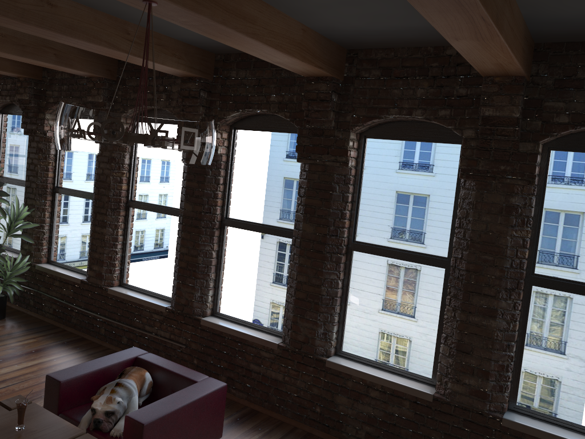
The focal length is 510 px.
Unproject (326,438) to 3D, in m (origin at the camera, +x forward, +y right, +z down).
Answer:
(4.44, 0.30, 2.13)

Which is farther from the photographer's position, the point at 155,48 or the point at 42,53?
the point at 42,53

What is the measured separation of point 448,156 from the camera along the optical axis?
13.5 feet

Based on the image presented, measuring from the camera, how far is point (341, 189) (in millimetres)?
4443

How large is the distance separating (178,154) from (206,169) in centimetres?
282

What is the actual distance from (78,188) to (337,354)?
161 inches

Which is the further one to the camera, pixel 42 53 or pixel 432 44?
pixel 42 53

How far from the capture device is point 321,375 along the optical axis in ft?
14.7

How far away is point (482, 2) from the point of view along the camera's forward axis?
2.17 metres

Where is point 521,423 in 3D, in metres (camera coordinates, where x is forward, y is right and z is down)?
(3.64, 1.65, 1.63)

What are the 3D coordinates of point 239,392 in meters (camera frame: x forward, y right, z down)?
(4.97, -0.52, 1.93)

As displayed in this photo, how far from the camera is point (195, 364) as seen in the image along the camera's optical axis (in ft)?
17.3

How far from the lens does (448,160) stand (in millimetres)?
4108

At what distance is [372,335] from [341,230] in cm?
96

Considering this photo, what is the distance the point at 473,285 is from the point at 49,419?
10.1ft

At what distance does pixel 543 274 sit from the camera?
3744 millimetres

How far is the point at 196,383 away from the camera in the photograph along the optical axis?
12.9 feet

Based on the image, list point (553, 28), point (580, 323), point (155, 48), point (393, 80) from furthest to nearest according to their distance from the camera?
point (155, 48) → point (393, 80) → point (580, 323) → point (553, 28)

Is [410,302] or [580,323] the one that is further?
[410,302]

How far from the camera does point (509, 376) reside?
12.3 feet

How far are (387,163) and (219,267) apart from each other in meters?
2.12

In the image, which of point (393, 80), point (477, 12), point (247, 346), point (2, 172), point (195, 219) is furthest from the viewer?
point (2, 172)

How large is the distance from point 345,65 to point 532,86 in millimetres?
1497
